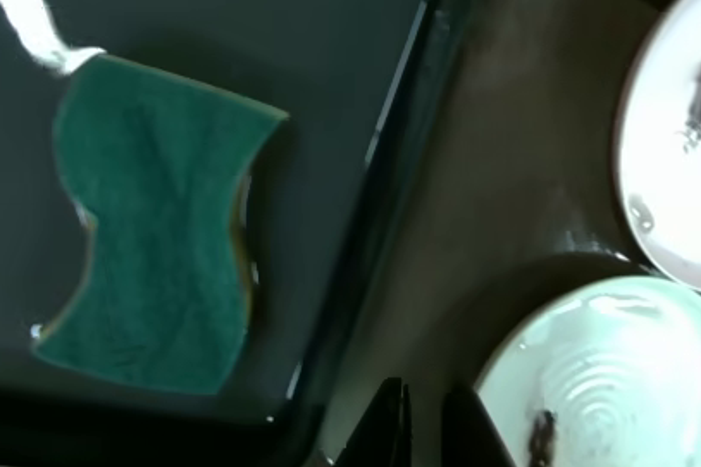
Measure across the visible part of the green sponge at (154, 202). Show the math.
Real size ≈ 11.5 cm
Edge pixels: (122, 382), (178, 77)
Apparent size = √((178 - 122)² + (382 - 77)²) = 310 px
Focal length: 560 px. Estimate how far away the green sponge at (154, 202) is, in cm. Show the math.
Distance from the camera = focal length · real size / apparent size = 560 · 11.5 / 310 = 20.8 cm
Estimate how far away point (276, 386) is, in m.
0.253
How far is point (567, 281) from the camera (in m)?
0.292
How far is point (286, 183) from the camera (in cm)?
23.7
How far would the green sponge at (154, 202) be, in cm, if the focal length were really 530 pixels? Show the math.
Distance from the camera = focal length · real size / apparent size = 530 · 11.5 / 310 = 19.7 cm
